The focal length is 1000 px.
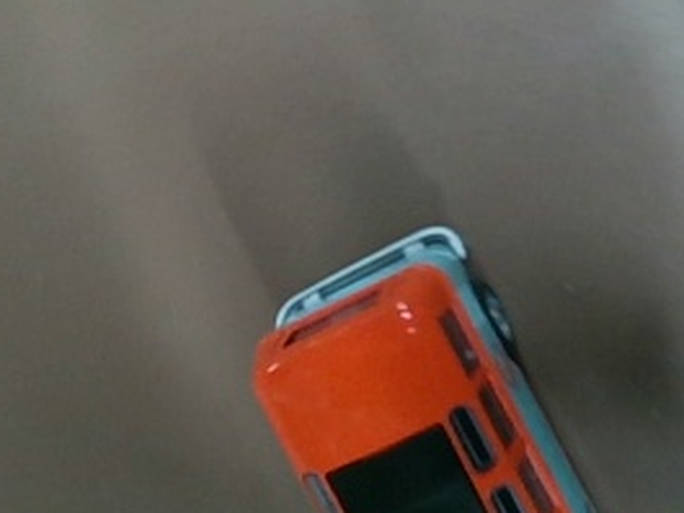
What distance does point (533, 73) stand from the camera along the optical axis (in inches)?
8.94

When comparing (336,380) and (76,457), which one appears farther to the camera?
(76,457)

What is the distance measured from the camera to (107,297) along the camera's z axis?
0.859ft

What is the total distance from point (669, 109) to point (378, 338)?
0.091 metres

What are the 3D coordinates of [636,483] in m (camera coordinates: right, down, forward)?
(0.072, 0.055, 0.239)

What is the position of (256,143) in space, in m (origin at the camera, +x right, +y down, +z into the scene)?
(-0.020, -0.028, 0.245)

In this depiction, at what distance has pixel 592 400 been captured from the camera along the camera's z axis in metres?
0.238

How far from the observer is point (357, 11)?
0.767 feet

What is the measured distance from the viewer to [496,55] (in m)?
0.228

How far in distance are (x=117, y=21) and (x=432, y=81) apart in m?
0.079

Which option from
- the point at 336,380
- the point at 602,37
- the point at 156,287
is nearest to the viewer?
the point at 336,380

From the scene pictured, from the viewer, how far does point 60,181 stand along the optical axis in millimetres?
259

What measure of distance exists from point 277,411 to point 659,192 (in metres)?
0.101

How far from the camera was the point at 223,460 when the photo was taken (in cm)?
26.3

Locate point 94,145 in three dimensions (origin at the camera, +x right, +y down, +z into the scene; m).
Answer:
(-0.061, -0.028, 0.255)

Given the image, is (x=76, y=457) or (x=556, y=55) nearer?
(x=556, y=55)

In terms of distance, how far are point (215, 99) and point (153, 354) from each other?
6.8 centimetres

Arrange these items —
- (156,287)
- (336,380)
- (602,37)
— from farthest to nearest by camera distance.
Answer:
(156,287) > (602,37) > (336,380)

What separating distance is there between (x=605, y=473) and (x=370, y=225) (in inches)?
3.27

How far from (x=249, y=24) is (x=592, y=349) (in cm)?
11.3

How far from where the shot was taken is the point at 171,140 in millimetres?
250

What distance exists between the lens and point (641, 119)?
22.3 centimetres
